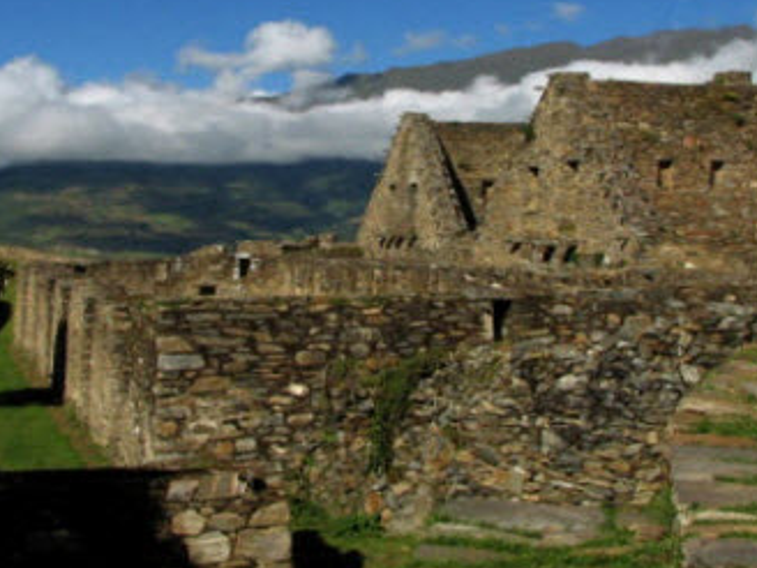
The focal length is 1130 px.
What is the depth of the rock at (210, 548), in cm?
807.8
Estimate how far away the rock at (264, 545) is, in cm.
809.4
